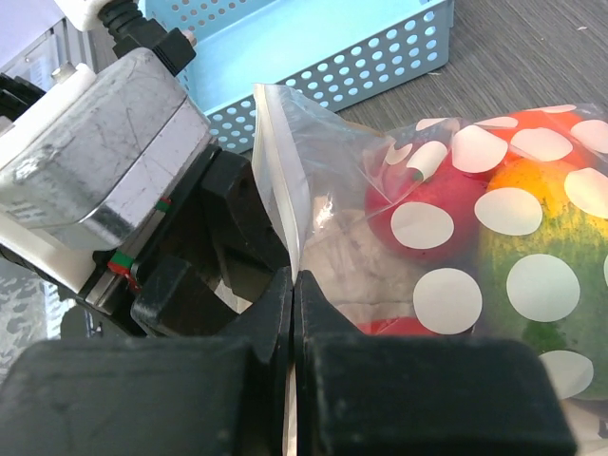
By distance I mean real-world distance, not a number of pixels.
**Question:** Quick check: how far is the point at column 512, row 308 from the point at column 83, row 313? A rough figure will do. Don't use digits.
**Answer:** Forty-four centimetres

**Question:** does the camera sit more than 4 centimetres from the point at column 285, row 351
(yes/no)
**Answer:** Yes

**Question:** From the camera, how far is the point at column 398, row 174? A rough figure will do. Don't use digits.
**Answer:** Twenty-three centimetres

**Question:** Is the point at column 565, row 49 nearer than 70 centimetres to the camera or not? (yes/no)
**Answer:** Yes

